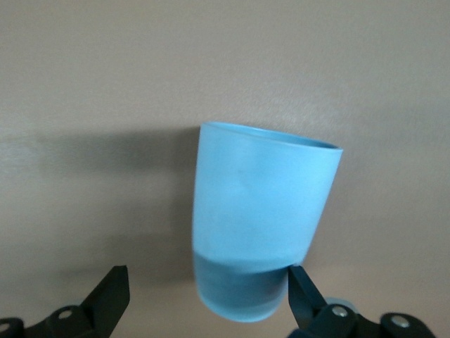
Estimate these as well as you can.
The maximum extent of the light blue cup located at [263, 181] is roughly 11.9 centimetres.
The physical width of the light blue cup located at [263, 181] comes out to 7.2 centimetres.
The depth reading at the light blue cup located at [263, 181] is 13.5 centimetres.
